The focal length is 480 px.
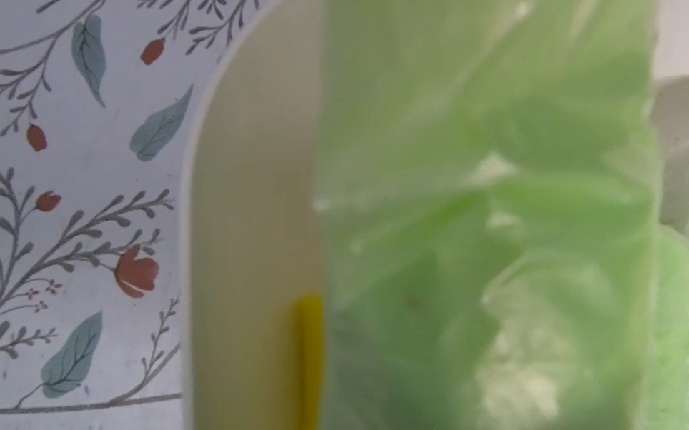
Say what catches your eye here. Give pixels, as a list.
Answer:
- light green roll [480,273]

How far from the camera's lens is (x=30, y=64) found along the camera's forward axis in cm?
22.3

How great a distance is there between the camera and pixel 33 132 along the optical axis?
0.22 meters

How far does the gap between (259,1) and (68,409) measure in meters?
0.15

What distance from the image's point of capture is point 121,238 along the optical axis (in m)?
0.20

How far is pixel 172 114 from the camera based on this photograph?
20.4 centimetres

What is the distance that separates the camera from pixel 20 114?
0.722 ft

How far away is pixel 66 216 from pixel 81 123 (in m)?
0.03

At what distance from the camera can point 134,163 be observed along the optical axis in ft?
0.67

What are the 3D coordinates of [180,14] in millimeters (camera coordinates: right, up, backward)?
(-58, 70, -211)

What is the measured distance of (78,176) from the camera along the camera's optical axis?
8.24 inches

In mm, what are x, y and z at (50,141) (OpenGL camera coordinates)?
(-104, 24, -215)

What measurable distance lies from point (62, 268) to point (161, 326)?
42 millimetres

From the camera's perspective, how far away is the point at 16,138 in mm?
219
